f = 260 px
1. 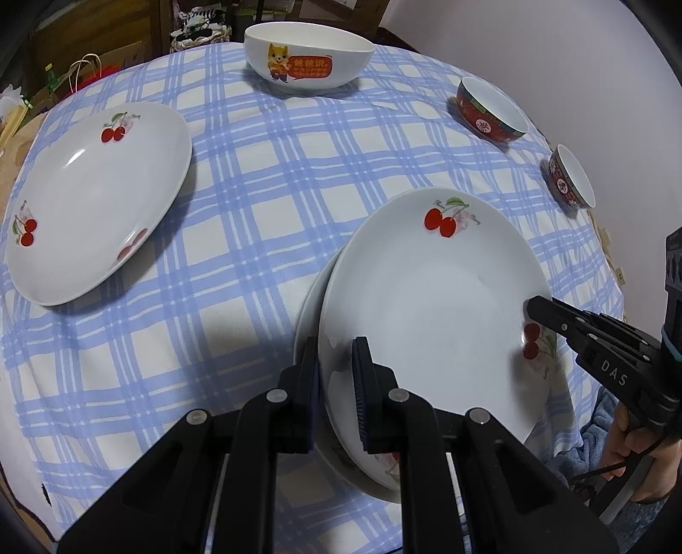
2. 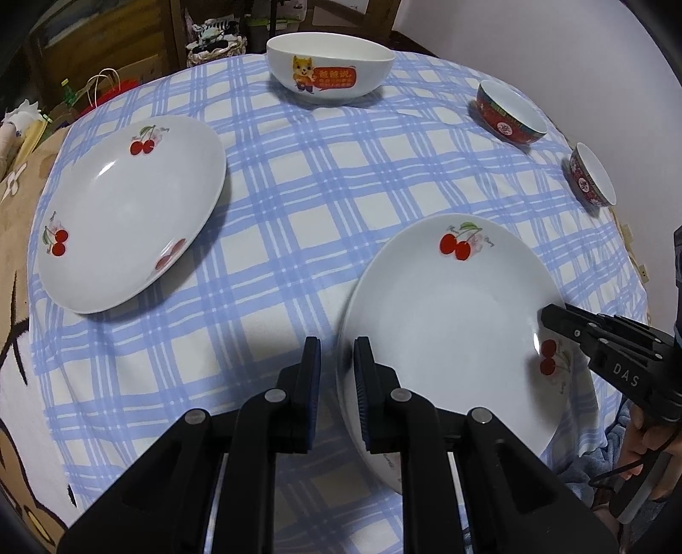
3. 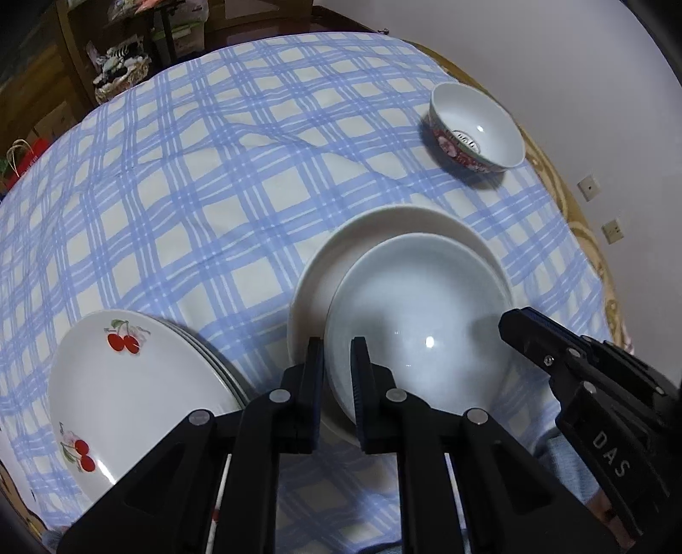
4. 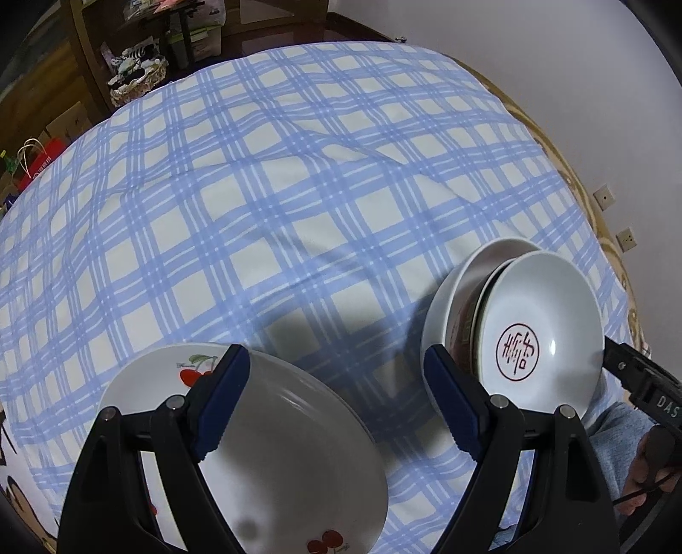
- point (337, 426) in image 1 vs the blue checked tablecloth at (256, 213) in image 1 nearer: point (337, 426) in image 1
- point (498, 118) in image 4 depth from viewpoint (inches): 10
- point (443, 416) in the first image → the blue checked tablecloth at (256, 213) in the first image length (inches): 6
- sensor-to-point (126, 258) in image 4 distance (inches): 6
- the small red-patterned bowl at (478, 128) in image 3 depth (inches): 9
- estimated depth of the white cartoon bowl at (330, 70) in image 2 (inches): 7
